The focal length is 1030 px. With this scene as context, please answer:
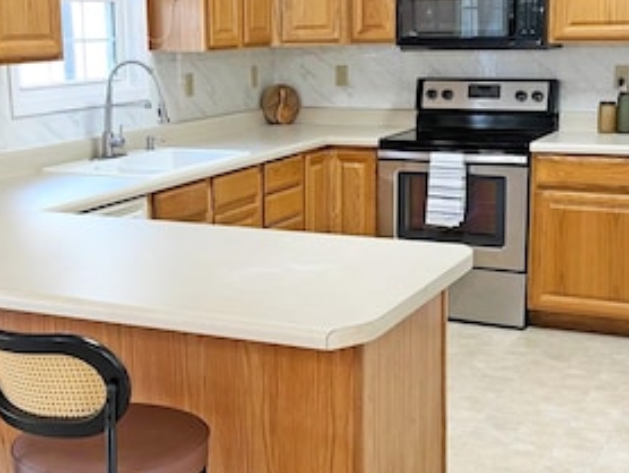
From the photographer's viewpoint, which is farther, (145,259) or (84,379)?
(145,259)

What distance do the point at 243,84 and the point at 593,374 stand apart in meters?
2.43

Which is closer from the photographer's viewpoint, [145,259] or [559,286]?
[145,259]

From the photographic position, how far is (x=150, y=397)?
7.95 feet

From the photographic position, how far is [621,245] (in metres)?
4.58

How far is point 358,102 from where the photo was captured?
5.70 meters

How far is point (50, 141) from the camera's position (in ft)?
13.7

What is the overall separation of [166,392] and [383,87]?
138 inches

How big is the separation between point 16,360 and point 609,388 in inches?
110

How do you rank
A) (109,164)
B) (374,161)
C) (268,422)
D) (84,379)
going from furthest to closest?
1. (374,161)
2. (109,164)
3. (268,422)
4. (84,379)

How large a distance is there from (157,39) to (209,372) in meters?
2.72

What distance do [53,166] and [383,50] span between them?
2165 millimetres

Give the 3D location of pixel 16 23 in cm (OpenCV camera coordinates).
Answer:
(-100, -72, 341)

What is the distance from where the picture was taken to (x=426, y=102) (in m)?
5.46

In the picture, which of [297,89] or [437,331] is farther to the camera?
[297,89]

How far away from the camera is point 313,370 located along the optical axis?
7.20ft

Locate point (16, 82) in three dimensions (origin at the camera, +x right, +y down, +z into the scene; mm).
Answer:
(-1165, -602, 3960)

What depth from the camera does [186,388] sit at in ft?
7.79

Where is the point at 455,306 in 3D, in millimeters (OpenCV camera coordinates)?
(679, 336, 4978)

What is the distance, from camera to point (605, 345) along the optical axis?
4652mm

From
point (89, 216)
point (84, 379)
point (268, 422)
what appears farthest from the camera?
point (89, 216)

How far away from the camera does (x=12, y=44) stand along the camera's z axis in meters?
3.40

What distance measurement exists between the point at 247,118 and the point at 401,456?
3.34 meters
